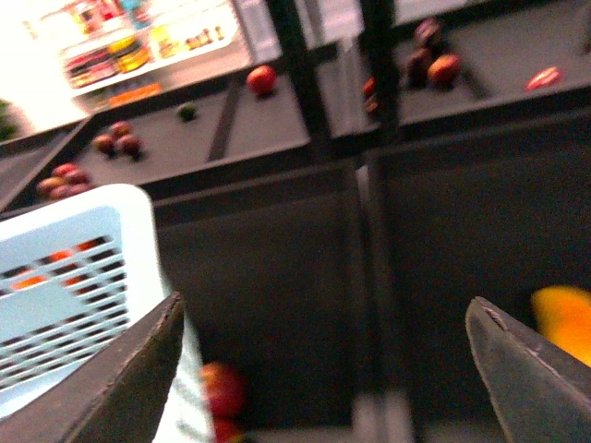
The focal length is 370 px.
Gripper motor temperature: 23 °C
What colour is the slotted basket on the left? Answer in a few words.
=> White
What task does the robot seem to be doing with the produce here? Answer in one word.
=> Picking
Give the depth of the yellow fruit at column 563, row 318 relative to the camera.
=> ~447 mm.
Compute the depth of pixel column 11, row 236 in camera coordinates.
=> ~263 mm.
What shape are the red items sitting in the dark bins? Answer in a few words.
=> Roughly round
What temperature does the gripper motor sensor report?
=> The gripper motor sensor reports 23 °C.
